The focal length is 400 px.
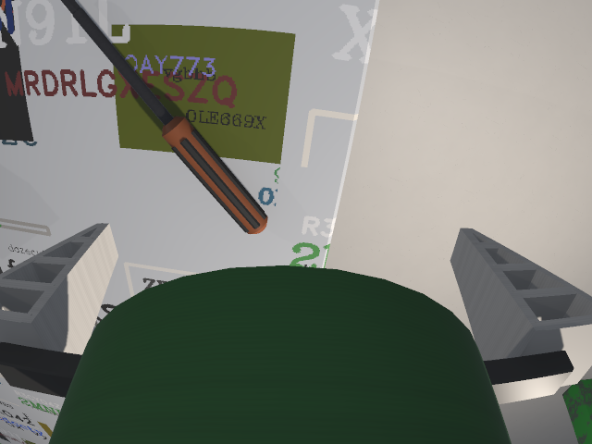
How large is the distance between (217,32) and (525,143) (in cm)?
95.3

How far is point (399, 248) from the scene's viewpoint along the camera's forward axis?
1096mm

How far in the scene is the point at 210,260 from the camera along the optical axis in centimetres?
23.6

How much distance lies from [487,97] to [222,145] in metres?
0.830

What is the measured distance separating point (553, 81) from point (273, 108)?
90.9 cm

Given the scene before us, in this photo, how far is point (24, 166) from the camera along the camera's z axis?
0.199m

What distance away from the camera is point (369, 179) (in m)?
0.971

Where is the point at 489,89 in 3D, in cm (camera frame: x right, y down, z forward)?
(44.1, -29.9, 81.2)

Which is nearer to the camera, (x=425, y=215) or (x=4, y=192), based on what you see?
(x=4, y=192)

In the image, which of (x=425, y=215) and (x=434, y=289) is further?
(x=434, y=289)

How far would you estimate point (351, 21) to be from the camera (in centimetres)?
15.3

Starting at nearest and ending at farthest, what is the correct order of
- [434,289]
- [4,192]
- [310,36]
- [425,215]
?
1. [310,36]
2. [4,192]
3. [425,215]
4. [434,289]

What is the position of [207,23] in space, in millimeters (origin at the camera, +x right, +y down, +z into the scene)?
(-37, -84, 155)

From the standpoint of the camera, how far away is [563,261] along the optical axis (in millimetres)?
1108

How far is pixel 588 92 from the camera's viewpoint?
2.572 ft

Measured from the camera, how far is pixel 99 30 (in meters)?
0.148

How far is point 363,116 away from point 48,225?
75.7 centimetres
